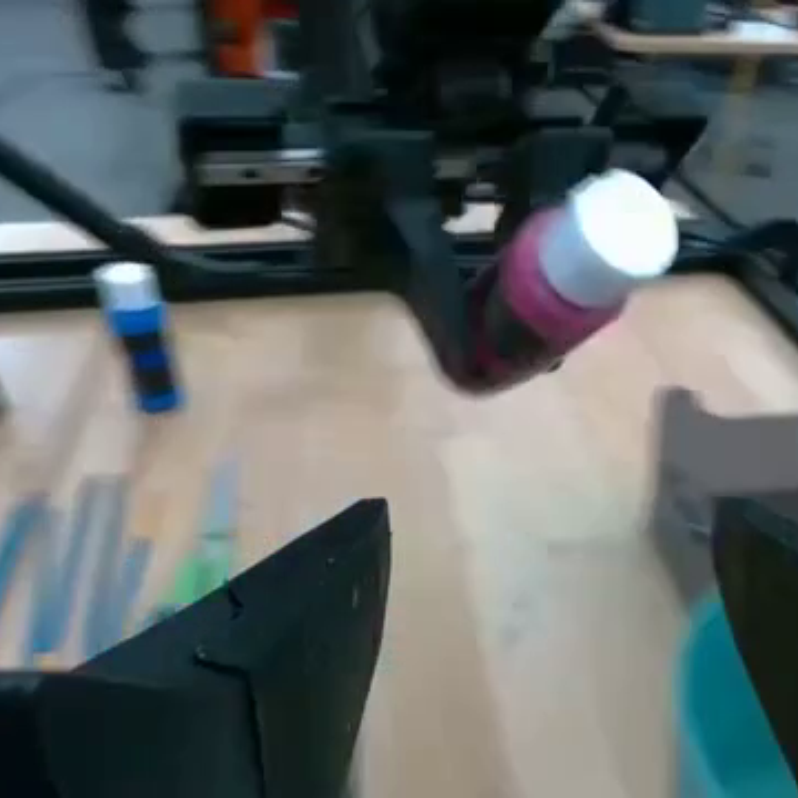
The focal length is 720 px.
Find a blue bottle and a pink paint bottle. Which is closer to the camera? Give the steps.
Blue bottle: at (134, 307), depth: about 44.3 cm
Pink paint bottle: at (597, 244), depth: about 15.7 cm
Compare the depths: 15.7 < 44.3
Closer to the camera: pink paint bottle
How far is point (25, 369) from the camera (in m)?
0.523
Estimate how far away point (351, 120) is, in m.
0.219
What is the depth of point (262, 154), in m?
0.225
